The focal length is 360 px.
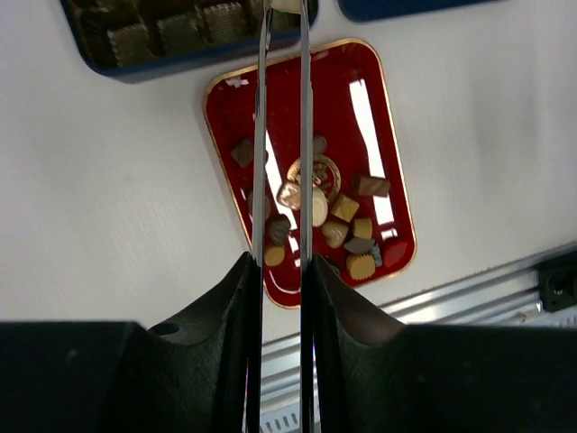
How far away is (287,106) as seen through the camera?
1.110ft

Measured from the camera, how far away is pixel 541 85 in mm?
370

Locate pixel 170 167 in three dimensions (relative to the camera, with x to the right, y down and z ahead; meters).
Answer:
(-0.114, -0.049, 0.340)

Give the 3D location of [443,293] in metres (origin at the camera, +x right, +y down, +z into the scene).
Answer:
(0.183, 0.090, 0.420)

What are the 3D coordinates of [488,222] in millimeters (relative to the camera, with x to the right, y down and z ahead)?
(228, 4, 404)

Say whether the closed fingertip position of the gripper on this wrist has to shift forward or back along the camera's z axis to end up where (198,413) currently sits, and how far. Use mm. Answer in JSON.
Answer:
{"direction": "back", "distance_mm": 102}

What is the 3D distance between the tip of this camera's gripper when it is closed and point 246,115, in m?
0.222

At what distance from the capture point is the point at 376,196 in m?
0.360

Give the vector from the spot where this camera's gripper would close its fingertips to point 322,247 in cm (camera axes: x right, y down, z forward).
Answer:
(3.9, 1.3, 23.1)

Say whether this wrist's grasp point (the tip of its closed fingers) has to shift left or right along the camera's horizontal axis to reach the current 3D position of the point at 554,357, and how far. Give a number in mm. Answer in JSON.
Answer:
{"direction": "right", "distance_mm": 28}

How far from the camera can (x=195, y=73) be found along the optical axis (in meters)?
0.320

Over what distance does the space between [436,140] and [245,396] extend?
361 millimetres

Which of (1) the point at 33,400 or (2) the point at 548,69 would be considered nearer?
(1) the point at 33,400

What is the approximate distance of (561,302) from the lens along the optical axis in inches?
17.28

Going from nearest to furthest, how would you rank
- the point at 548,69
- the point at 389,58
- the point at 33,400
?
the point at 33,400 → the point at 389,58 → the point at 548,69

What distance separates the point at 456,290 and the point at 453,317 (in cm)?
3.6

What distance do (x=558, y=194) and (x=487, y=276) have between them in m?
0.124

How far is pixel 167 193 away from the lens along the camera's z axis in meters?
0.346

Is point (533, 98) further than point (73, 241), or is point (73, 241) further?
point (533, 98)

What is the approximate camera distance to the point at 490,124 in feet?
1.225

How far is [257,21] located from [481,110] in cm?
24.6

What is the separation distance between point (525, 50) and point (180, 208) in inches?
15.16

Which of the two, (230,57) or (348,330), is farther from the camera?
(230,57)

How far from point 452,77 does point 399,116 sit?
6.6cm

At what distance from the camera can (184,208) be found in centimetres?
35.2

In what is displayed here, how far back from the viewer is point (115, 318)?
372 millimetres

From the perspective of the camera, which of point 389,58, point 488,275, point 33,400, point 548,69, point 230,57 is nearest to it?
point 33,400
